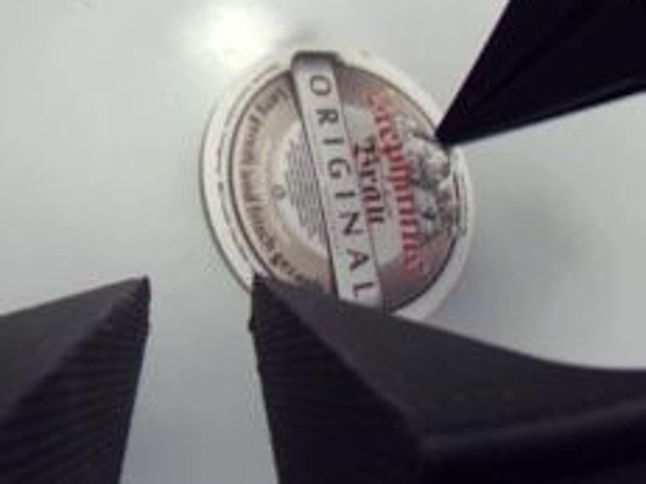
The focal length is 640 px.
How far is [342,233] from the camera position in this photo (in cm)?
20.2

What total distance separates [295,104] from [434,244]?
2.66 inches

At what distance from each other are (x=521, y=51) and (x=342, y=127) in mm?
70

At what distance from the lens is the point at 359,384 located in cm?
6.8

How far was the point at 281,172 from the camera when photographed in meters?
0.197

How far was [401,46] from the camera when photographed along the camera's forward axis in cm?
23.2

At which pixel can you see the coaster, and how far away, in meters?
(336,186), 0.205 meters

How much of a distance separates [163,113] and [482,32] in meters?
0.146

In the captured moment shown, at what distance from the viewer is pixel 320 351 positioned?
8.4cm

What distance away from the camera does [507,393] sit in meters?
0.060

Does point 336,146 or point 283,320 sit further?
point 336,146

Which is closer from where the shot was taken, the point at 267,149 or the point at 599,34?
the point at 599,34

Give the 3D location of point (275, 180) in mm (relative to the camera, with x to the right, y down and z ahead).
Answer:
(-15, -19, 195)

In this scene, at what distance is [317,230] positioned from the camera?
198 mm

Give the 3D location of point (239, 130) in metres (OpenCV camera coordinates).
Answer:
(-0.026, -0.035, 0.193)

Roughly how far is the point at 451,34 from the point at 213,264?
13.8 cm

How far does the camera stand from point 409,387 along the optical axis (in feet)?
0.211

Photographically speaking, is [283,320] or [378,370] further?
[283,320]
